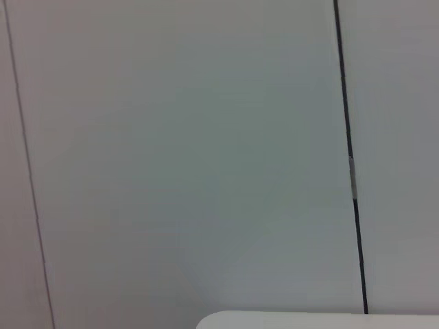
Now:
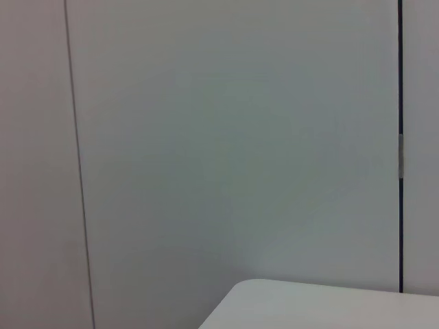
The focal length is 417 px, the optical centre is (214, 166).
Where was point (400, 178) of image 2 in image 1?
[354, 199]
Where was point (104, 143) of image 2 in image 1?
[59, 184]
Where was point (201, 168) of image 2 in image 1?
[160, 203]
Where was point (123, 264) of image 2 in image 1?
[87, 308]
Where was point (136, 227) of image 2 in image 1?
[98, 267]
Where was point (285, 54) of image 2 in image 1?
[233, 85]
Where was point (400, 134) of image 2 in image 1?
[351, 158]
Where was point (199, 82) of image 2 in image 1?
[152, 116]
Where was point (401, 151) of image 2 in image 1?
[352, 173]
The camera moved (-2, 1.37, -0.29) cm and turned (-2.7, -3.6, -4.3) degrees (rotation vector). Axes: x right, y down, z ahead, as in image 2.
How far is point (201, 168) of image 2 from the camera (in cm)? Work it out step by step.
In image 1: (160, 203)
Lens distortion: small
Without the rotation = (160, 203) rotated by (2.7, 3.6, 4.3) degrees = (185, 180)
Shift in x = 185 - 201 = -16 px
Pixels from centre = 185 - 214 = -29 px
Depth = (focal length · move right - pixels from centre · move ahead) / shift = (417 · (-2) - (-29) · (-0.29)) / (-16) = (-834 - 8.41) / (-16) = -842.41 / (-16) = 52.7 cm
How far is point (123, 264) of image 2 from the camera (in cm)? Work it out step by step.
In image 1: (87, 308)
Lens distortion: small
Without the rotation = (87, 308) rotated by (2.7, 3.6, 4.3) degrees = (108, 276)
Shift in x = 108 - 123 = -15 px
Pixels from centre = 108 - 214 = -106 px
Depth = (focal length · move right - pixels from centre · move ahead) / shift = (417 · (-2) - (-106) · (-0.29)) / (-15) = (-834 - 30.74) / (-15) = -864.74 / (-15) = 57.6 cm
